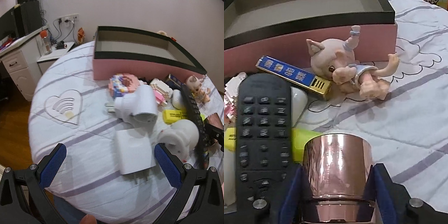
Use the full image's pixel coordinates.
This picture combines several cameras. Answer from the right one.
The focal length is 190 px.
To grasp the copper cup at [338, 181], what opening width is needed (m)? The copper cup at [338, 181]: about 0.036 m.
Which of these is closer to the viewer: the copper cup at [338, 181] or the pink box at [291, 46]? the copper cup
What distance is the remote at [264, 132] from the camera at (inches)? The remote at [264, 132] sits about 5.1 in away.
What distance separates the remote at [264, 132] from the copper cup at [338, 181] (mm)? It's about 68 mm.
